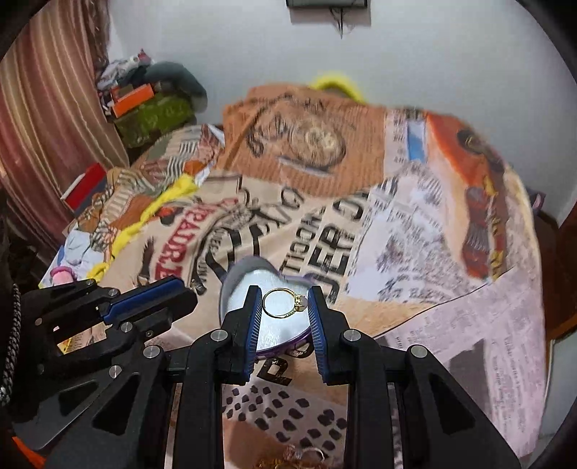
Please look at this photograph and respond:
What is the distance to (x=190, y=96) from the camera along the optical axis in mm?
1302

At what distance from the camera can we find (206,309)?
233 millimetres

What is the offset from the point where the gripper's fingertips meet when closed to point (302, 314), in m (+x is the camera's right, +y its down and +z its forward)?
(0.018, 0.032, 0.066)

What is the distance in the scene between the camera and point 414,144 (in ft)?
1.470

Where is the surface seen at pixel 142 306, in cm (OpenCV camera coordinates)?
(-8.0, 4.0, 10.7)

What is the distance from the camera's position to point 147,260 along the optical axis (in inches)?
10.34

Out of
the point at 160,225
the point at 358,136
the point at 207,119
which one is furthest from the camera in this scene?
the point at 207,119

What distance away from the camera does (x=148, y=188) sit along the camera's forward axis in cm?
74.1

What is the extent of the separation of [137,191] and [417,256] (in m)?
0.841

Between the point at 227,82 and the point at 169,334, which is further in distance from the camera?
the point at 227,82

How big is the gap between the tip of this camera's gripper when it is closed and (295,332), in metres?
0.070

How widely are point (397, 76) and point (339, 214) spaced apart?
1.107m

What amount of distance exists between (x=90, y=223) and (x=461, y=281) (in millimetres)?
993

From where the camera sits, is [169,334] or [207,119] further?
[207,119]

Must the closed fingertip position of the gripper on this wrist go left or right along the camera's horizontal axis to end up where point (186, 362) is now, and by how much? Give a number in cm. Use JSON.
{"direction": "left", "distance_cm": 3.4}

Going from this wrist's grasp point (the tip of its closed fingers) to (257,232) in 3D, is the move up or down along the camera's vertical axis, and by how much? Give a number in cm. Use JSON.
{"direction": "up", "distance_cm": 4.4}

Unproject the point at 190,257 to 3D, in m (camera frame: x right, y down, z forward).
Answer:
(-0.115, 0.024, 0.266)

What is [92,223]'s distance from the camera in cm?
58.7

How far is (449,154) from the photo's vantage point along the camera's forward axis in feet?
1.253

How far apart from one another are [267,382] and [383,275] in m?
0.159

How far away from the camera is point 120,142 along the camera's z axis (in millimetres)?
1247

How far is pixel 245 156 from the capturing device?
0.434m

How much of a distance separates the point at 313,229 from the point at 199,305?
0.526 ft

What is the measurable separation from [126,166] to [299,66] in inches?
56.86

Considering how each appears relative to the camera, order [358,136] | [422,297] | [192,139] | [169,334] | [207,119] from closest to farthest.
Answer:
[422,297] < [169,334] < [358,136] < [192,139] < [207,119]

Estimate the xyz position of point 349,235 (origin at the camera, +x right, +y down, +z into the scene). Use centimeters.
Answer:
(8.1, -0.4, 26.0)

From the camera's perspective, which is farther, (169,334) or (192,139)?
(192,139)
